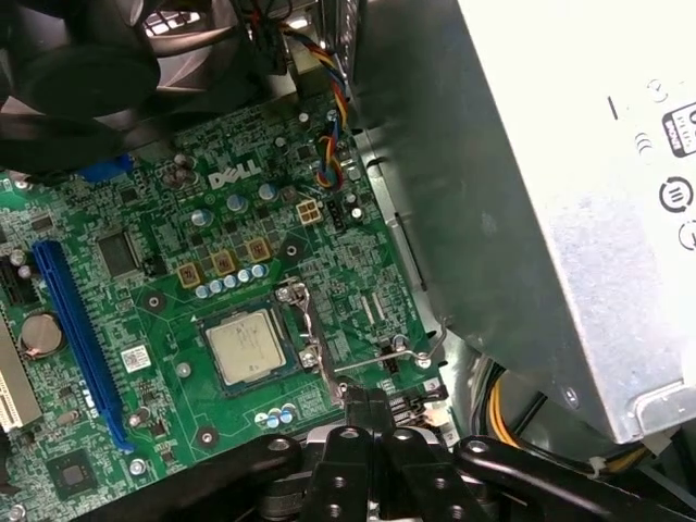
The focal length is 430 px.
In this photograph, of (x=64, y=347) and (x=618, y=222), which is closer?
(x=618, y=222)

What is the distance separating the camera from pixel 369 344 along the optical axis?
22.3cm

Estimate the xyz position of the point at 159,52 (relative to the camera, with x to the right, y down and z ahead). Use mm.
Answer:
(-57, -66, 130)

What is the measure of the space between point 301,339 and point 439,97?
0.15 meters

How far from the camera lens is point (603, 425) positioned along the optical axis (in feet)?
0.28

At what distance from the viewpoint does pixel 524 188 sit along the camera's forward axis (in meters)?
0.08

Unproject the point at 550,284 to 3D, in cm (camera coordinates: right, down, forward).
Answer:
(4.0, 0.3, 8.4)

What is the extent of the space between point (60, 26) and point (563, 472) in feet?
0.51

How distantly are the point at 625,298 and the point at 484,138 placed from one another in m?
0.04

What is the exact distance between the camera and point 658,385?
8.1 centimetres

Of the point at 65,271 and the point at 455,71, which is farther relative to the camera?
the point at 65,271

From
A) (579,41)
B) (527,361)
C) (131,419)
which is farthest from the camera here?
(131,419)

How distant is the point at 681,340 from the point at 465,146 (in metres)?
0.06

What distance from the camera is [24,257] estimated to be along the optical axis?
20.7cm

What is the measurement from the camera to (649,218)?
8.0 cm

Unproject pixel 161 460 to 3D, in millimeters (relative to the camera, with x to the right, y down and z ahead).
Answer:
(-96, 100, 223)

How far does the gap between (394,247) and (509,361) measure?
108 mm

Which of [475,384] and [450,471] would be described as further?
[475,384]

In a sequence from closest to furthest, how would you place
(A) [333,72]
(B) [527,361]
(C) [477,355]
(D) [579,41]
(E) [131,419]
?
1. (D) [579,41]
2. (B) [527,361]
3. (A) [333,72]
4. (E) [131,419]
5. (C) [477,355]

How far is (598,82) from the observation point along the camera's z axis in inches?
3.09

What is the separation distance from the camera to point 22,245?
8.60 inches

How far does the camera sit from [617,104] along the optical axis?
3.10 inches

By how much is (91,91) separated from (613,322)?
0.14 metres
